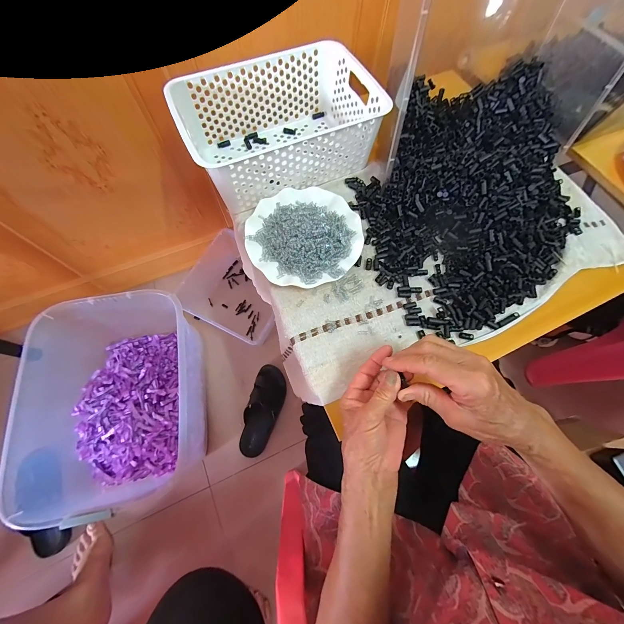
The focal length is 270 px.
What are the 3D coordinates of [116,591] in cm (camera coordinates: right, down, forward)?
(-47.9, 68.5, 67.4)

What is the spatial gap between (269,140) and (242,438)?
744 mm

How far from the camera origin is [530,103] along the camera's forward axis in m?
0.449

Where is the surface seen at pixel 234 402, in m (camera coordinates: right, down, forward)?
(-0.239, 0.281, 0.848)

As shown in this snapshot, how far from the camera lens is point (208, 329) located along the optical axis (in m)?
0.888

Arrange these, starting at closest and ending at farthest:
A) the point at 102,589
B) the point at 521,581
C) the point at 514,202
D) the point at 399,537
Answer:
the point at 521,581 → the point at 399,537 → the point at 514,202 → the point at 102,589

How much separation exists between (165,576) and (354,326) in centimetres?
89.2

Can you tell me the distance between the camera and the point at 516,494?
39.2cm

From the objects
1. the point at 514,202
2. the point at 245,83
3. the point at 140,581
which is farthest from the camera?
the point at 140,581

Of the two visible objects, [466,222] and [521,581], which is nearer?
[521,581]

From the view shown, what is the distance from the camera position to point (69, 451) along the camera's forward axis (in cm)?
74.4

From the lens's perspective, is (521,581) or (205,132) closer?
(521,581)

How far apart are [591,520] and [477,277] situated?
0.295 meters

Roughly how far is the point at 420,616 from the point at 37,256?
1006 millimetres

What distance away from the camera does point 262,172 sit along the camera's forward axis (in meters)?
0.414

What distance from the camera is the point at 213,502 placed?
0.746 metres

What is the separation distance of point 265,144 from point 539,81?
1.539 ft

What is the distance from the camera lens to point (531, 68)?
0.452 metres

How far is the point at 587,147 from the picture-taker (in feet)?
1.869

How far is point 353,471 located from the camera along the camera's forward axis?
29.1 centimetres

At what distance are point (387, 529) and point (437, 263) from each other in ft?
1.206

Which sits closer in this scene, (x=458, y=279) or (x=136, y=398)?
(x=458, y=279)

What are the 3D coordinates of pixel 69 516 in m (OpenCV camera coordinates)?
(-0.452, 0.382, 0.512)
